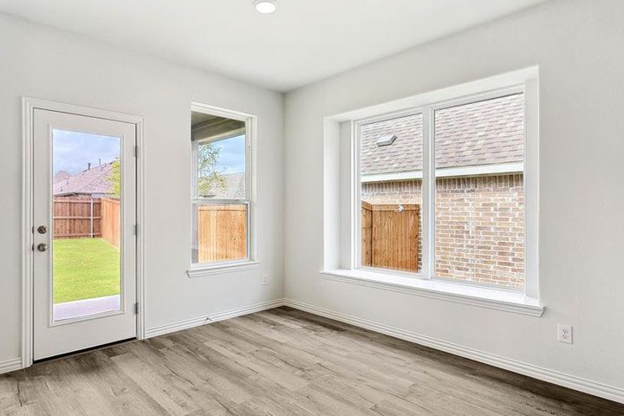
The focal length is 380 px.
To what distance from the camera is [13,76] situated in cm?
268

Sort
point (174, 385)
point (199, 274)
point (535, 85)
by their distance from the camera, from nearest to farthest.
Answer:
1. point (174, 385)
2. point (535, 85)
3. point (199, 274)

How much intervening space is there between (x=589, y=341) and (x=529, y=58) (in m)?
1.97

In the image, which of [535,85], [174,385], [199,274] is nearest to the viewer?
[174,385]

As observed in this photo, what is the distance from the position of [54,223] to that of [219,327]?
1.79m

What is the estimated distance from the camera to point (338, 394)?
2470 mm

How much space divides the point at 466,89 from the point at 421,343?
7.19 feet

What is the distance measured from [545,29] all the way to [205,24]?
244 centimetres

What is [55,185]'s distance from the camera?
9.47 feet

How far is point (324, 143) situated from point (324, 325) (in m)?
1.95

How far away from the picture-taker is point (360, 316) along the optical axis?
12.8 feet

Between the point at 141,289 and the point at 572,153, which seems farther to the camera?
the point at 141,289

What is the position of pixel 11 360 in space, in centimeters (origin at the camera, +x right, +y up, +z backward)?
(-220, -112, -264)

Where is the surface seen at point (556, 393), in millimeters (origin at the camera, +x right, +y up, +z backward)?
(1568, -1199, -2559)

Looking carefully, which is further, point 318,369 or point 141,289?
point 141,289

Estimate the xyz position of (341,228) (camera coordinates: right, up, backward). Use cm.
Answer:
(33, -23, -439)

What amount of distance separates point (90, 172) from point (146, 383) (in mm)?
1745

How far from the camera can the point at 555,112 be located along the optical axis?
2741 millimetres

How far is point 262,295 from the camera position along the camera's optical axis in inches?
177

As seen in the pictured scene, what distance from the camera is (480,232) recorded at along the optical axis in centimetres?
333

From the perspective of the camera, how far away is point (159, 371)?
2726mm

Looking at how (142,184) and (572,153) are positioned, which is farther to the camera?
(142,184)

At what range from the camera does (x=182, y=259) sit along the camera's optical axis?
3702 millimetres
